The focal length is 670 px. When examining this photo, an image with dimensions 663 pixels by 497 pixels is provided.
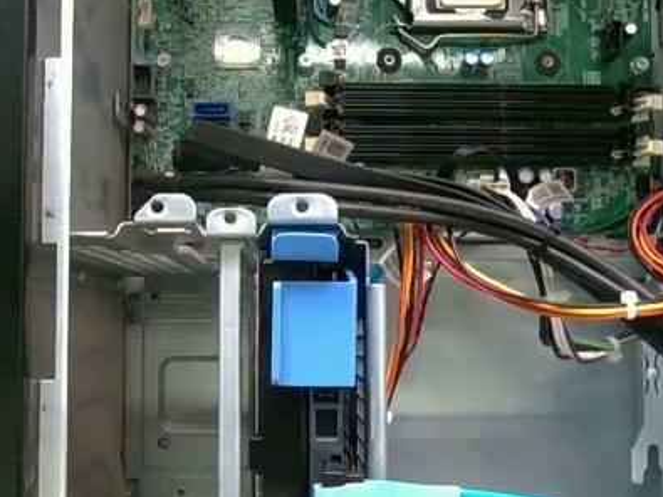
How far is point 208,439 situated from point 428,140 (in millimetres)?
172

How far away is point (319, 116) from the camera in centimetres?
30.9

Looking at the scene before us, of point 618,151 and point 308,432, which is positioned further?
point 618,151

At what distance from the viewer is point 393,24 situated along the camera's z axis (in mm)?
321

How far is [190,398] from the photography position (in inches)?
12.11

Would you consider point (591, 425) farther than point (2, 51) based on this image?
Yes

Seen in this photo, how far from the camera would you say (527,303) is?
236 millimetres

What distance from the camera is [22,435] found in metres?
0.142

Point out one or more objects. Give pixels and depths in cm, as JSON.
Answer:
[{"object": "disk", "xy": [318, 393], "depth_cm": 16.9}]

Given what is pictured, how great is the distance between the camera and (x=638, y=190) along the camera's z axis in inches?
12.55

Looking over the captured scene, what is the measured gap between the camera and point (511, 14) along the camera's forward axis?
1.055 feet

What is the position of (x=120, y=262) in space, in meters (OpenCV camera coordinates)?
(-0.081, 0.005, 0.248)

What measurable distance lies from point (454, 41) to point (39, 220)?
0.229m

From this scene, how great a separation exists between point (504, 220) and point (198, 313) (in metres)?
0.146

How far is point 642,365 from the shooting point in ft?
0.871

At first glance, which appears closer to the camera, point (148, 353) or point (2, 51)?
point (2, 51)

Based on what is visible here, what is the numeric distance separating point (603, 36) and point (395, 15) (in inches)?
3.86

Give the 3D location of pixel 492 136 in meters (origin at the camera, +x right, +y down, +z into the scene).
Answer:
(0.073, -0.050, 0.310)
